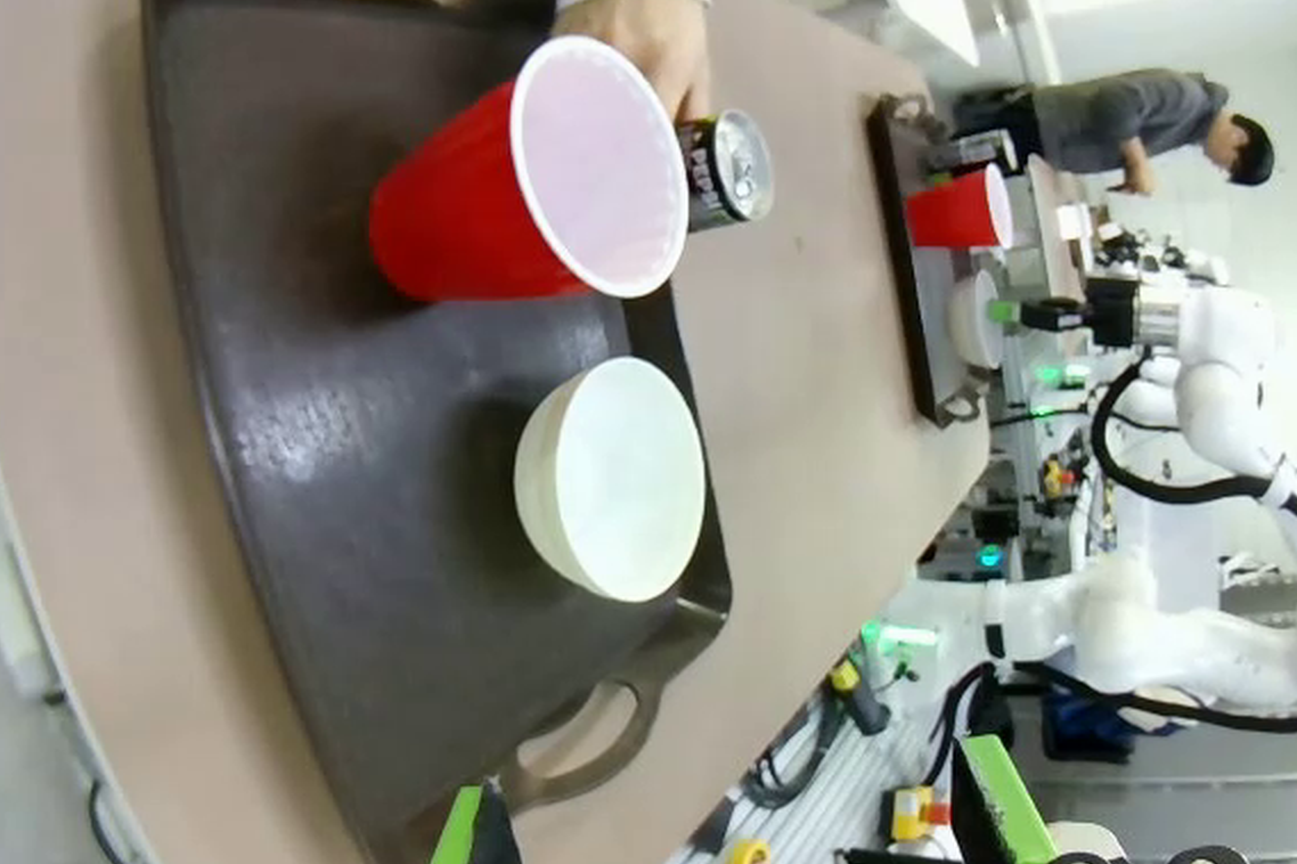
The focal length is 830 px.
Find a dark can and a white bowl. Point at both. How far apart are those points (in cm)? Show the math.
Dark can: at (726, 167), depth ≈ 38.0 cm
White bowl: at (618, 477), depth ≈ 38.0 cm
Offset across the image ≈ 15.7 cm
Depth offset = 38.0 − 38.0 = 0.0 cm
Distance = √(offset across the image² + depth offset²) = √(15.7² + 0.0²) = 15.7 cm
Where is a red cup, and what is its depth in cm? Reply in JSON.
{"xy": [495, 183], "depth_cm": 25.0}
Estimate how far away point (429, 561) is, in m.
0.338
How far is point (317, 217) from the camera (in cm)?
29.6
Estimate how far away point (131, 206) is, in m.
0.229
